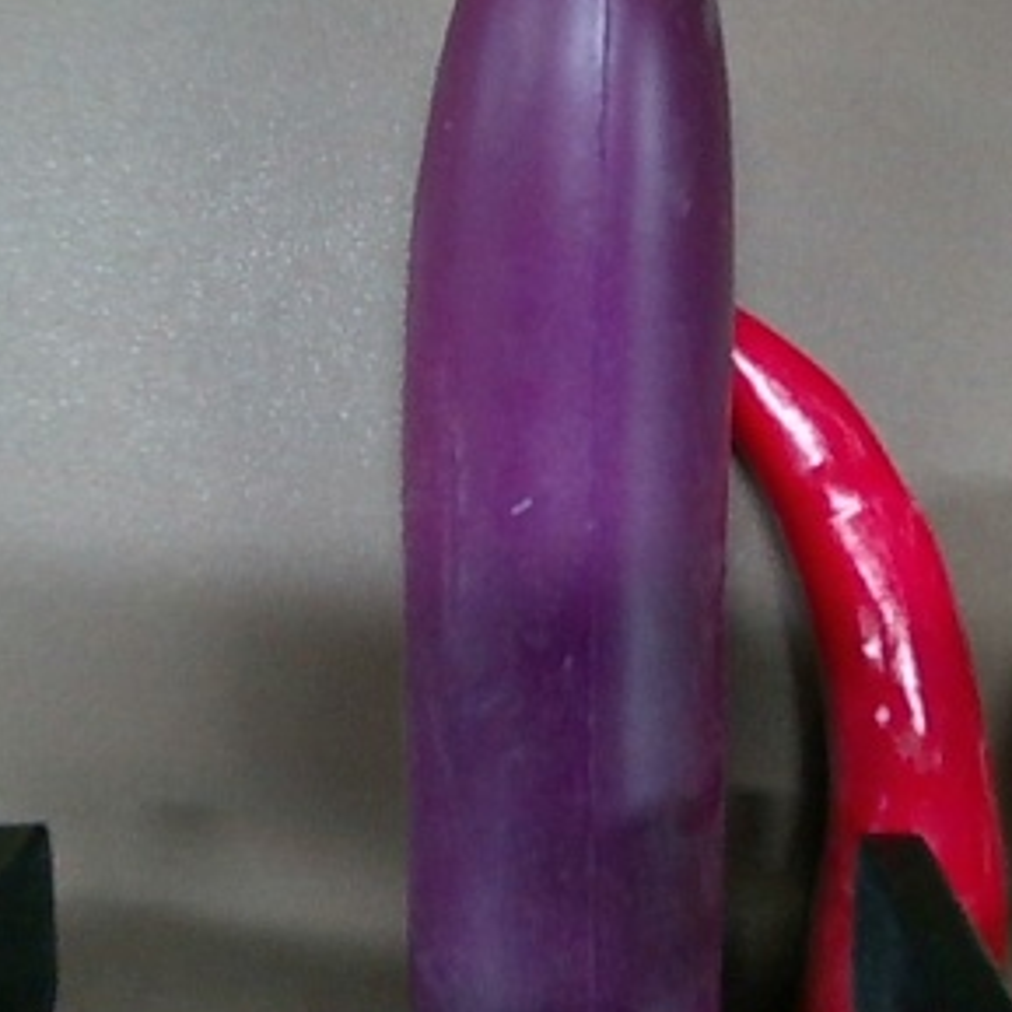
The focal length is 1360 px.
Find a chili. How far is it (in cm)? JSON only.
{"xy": [859, 572], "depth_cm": 18.1}
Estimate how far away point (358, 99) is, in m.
0.195
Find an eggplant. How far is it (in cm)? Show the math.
Pixel: (565, 544)
Endpoints: (404, 507), (726, 507)
Span in pixels = 726 - 404 = 322 px
Physical span ≈ 3.9 cm
Distance from the camera = focal length · physical span / span in pixels = 1360 · 3.9 / 322 = 16.5 cm
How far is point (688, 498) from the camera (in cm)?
16.0
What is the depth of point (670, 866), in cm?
15.9
